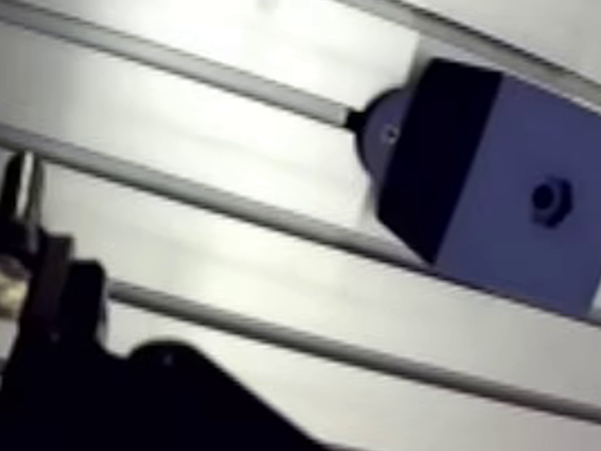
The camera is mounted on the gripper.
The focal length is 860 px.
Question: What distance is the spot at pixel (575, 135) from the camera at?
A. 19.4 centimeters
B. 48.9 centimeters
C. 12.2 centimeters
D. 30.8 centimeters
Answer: D

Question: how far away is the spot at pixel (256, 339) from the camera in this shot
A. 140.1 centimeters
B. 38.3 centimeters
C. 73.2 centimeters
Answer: B

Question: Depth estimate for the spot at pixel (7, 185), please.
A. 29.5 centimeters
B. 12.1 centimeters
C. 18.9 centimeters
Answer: C

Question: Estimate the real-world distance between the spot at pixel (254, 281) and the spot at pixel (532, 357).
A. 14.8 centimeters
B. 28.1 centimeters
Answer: A

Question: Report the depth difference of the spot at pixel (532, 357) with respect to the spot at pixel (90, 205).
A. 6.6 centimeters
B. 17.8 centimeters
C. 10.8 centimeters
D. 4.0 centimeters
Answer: A

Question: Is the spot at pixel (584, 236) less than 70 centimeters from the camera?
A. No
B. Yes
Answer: B

